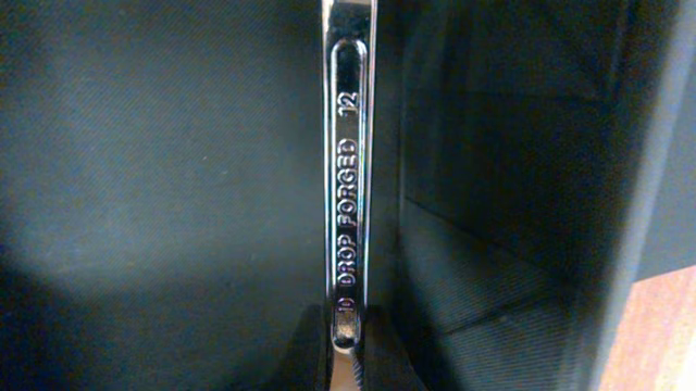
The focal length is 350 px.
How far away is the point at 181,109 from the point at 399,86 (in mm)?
75

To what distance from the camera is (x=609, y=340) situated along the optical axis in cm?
7.5

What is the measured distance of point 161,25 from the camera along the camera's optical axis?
0.103 metres

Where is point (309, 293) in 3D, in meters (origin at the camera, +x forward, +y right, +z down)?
(0.145, -0.015, 0.041)

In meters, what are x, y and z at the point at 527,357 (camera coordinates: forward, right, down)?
(0.088, 0.046, 0.041)

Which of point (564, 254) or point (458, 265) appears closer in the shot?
point (564, 254)

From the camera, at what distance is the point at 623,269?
70 mm

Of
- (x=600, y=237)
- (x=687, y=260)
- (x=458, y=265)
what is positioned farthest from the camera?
(x=687, y=260)

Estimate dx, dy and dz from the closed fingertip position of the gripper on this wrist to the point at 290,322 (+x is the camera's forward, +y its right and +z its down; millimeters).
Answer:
(51, -22, 18)

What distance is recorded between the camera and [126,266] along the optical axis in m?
0.118

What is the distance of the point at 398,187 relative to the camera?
14.0 centimetres

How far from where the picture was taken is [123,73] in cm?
10.3

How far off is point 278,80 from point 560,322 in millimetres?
105

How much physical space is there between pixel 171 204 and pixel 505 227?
0.339 feet

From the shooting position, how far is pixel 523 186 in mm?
84

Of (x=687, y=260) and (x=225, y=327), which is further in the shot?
(x=687, y=260)

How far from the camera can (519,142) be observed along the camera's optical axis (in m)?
0.084

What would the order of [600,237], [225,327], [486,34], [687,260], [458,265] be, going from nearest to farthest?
1. [600,237]
2. [486,34]
3. [458,265]
4. [225,327]
5. [687,260]

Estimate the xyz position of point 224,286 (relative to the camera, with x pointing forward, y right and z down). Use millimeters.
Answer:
(132, -45, 35)

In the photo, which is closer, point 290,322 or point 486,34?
point 486,34

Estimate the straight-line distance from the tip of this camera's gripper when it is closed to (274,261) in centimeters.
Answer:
5.0

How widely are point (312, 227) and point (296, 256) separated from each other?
0.044ft

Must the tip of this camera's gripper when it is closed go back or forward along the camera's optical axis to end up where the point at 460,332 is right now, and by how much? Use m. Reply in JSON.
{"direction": "forward", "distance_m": 0.018}

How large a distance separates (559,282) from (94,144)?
131 mm

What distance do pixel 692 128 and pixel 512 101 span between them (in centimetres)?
20.5

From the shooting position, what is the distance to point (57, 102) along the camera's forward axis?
0.100 m

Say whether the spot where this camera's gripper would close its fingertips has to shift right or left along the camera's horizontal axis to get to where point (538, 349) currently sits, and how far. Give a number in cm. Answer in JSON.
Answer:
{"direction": "right", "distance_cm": 4.7}
